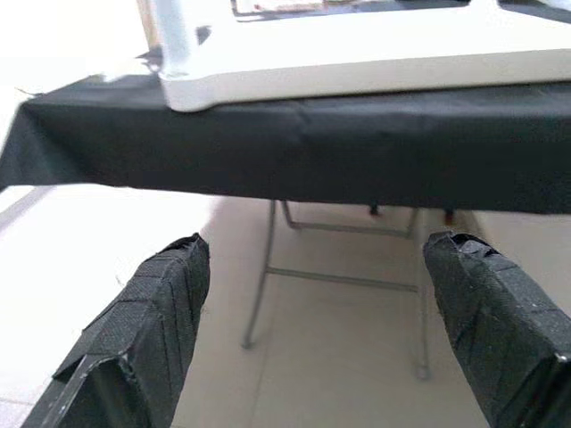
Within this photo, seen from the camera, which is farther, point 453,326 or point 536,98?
point 536,98

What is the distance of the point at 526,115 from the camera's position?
12.99 inches

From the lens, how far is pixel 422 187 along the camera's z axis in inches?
14.47

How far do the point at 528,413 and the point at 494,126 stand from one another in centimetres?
33.1

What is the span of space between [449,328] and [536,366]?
28 millimetres

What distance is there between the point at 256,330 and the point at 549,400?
1.010 meters

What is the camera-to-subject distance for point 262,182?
1.364 ft

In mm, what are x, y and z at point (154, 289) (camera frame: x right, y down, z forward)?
(-27, 16, 74)

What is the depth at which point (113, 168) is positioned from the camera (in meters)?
0.497

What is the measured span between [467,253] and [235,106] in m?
0.358

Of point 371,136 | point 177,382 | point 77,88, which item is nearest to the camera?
point 177,382

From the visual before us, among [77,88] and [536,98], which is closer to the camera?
[536,98]

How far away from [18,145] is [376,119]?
0.489 meters

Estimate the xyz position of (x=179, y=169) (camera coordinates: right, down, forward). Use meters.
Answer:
(-0.134, -0.051, 0.451)

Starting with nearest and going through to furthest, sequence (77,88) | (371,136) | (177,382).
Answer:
(177,382)
(371,136)
(77,88)

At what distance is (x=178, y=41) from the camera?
380 mm

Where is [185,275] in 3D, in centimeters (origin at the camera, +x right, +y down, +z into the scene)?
(-2.4, 1.6, 8.7)

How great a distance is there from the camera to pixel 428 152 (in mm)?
351

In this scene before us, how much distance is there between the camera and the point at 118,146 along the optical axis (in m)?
0.475

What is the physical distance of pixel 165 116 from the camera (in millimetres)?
427

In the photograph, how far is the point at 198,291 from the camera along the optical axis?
95 mm

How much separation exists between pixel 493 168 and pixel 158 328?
1.184 feet
